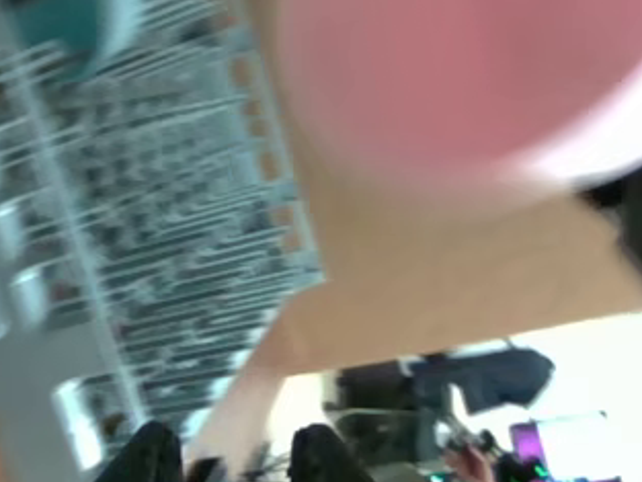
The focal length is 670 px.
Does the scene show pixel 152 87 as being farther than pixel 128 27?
Yes

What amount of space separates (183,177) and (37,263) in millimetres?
345

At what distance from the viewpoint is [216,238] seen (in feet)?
2.325

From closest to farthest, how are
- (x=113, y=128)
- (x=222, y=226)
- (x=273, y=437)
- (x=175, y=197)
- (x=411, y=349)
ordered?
1. (x=113, y=128)
2. (x=175, y=197)
3. (x=222, y=226)
4. (x=273, y=437)
5. (x=411, y=349)

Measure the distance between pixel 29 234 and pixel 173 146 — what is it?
0.344m

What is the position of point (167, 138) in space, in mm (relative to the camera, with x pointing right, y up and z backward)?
(-162, 108, -682)

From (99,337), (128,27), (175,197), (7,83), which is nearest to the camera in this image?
(7,83)

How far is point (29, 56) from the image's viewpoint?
0.382 metres

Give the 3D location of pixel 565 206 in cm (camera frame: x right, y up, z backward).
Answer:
(30.3, 4.5, -88.7)

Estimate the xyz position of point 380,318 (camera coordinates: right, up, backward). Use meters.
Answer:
(0.080, -0.110, -0.971)

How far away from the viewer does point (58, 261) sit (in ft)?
1.193

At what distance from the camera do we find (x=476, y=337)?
3.141 feet

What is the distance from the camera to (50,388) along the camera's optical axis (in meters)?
0.373

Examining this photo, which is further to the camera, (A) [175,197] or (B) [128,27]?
(A) [175,197]

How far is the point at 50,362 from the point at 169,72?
1.411ft

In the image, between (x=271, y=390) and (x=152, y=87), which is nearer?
(x=152, y=87)

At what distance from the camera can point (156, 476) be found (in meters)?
0.080

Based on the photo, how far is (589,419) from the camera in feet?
9.557

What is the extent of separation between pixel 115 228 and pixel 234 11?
14.00 inches

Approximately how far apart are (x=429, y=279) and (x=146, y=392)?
0.516 metres

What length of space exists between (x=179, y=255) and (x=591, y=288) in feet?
1.826

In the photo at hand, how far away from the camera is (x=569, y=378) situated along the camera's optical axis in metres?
2.896

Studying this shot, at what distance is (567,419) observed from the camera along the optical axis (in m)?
2.929
